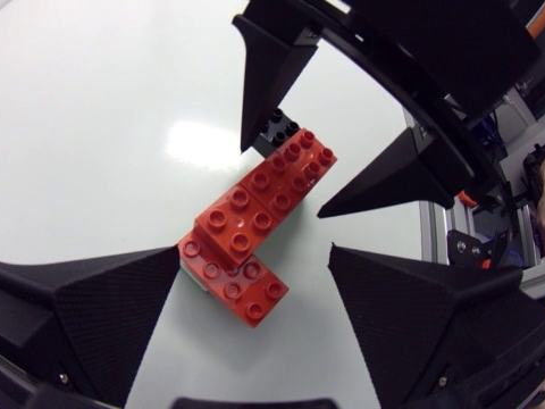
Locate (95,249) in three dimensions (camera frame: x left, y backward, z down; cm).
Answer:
(13.3, -16.1, 3.7)

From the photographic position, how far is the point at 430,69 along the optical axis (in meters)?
0.058

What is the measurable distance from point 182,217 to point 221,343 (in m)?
0.103

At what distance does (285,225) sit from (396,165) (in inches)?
4.96

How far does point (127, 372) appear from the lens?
0.064 m

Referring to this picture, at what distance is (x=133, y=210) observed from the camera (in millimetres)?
182

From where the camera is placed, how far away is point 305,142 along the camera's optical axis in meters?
0.156

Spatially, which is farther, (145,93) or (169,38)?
(169,38)

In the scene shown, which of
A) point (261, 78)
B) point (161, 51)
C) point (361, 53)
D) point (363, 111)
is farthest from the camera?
point (363, 111)

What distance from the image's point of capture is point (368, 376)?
194mm

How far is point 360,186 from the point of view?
130mm

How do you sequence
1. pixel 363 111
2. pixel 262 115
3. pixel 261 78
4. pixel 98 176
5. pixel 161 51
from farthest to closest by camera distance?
pixel 363 111, pixel 161 51, pixel 98 176, pixel 262 115, pixel 261 78

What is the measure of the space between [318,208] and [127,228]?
16.6 cm

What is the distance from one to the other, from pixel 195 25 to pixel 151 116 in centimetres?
17.9

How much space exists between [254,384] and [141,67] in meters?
0.327

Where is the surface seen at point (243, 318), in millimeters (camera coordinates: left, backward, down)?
(14, -127, 61)

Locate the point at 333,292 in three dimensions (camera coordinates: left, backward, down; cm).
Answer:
(-5.4, -21.3, 7.7)

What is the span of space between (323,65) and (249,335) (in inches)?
13.68

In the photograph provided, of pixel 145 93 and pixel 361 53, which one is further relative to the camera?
pixel 145 93

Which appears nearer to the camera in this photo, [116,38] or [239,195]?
[239,195]

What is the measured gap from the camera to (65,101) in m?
0.186

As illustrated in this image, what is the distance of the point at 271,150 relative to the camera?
0.586ft

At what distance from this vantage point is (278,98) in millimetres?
132
